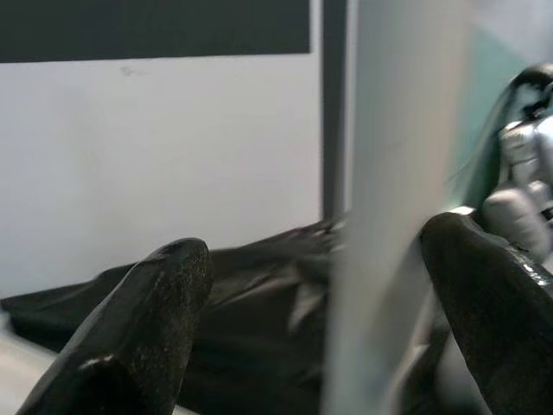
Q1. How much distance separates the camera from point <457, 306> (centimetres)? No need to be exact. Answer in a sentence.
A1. In camera coordinates, point <457, 306> has a depth of 8 cm.

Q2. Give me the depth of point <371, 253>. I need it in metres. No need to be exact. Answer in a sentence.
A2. The camera sees point <371, 253> at a depth of 0.10 m.

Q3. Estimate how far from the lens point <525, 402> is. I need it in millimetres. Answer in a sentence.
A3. From the viewpoint of this photo, point <525, 402> is 63 mm away.

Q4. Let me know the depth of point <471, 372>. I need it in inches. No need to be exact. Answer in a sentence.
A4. Point <471, 372> lies at roughly 3 in from the camera.

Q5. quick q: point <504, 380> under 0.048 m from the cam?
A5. No

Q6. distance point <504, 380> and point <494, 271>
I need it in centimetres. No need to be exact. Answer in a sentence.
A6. The real-world distance between point <504, 380> and point <494, 271> is approximately 2 cm.

